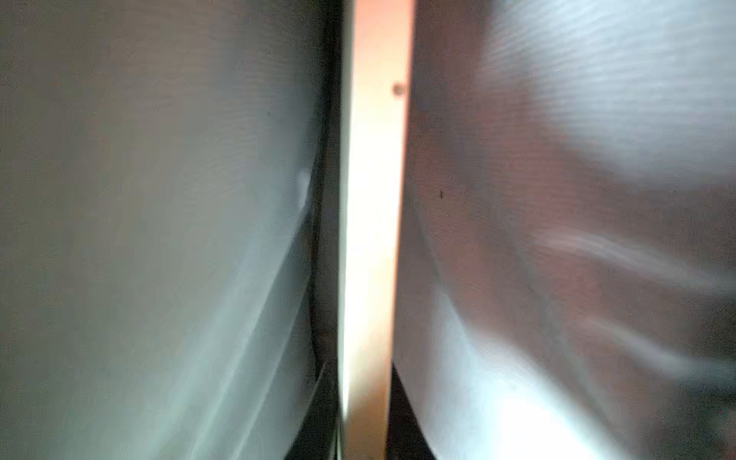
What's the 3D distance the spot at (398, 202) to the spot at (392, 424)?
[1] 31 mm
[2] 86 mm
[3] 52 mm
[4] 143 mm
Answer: [3] 52 mm
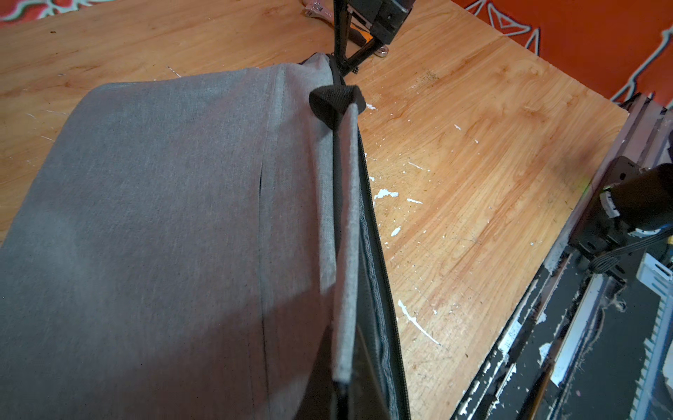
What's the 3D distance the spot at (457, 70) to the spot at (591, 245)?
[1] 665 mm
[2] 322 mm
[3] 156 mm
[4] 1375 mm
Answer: [2] 322 mm
